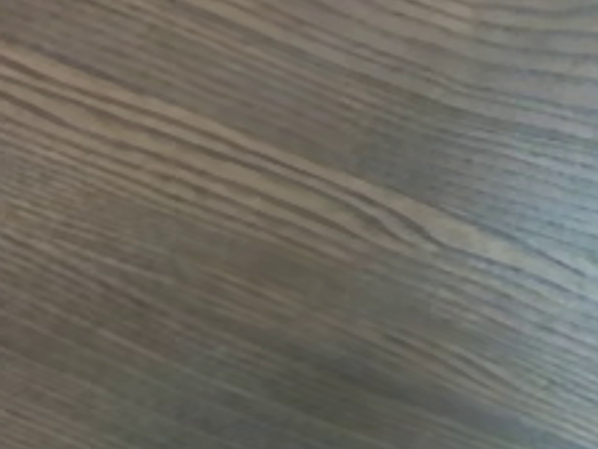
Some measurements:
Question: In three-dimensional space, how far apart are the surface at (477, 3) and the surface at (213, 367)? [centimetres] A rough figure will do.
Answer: 18

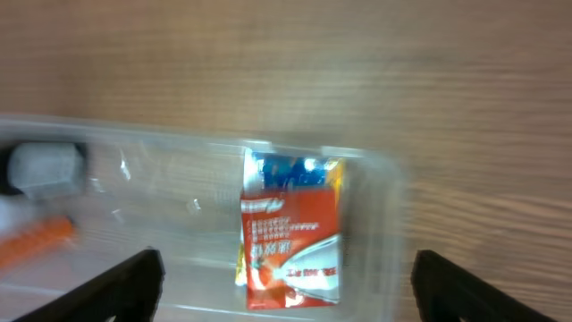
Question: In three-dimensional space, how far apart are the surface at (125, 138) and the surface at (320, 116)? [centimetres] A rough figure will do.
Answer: 19

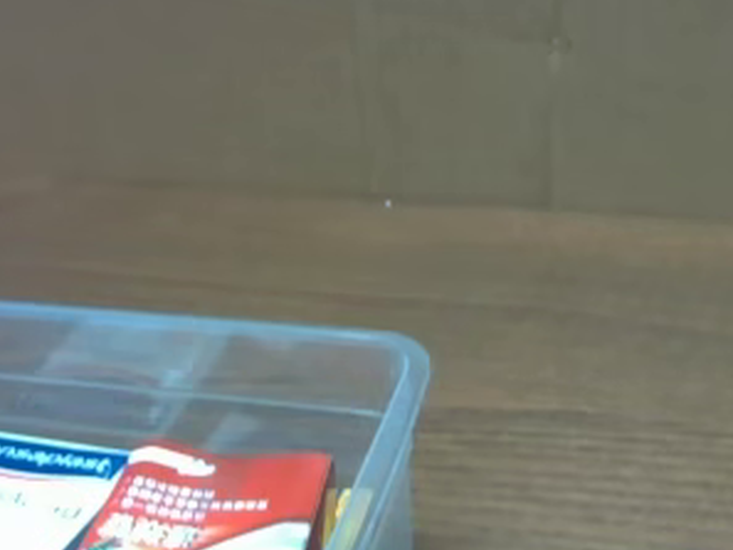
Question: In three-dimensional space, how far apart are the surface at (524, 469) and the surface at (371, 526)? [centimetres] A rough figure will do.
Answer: 17

